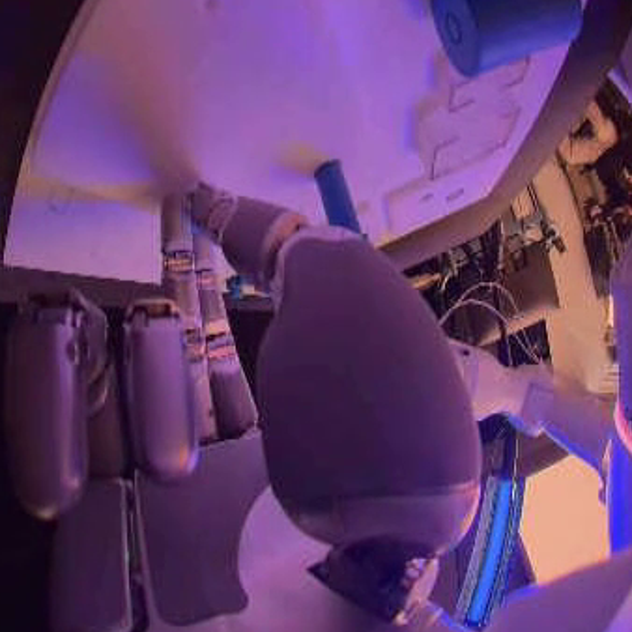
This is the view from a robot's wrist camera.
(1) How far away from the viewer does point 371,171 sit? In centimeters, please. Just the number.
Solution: 16.8
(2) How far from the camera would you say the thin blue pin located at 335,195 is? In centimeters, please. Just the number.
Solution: 12.8
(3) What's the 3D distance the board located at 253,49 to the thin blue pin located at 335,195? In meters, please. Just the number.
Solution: 0.074
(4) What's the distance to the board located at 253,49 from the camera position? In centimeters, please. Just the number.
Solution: 6.3
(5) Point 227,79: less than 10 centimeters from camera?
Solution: Yep
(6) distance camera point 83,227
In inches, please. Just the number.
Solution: 4.0
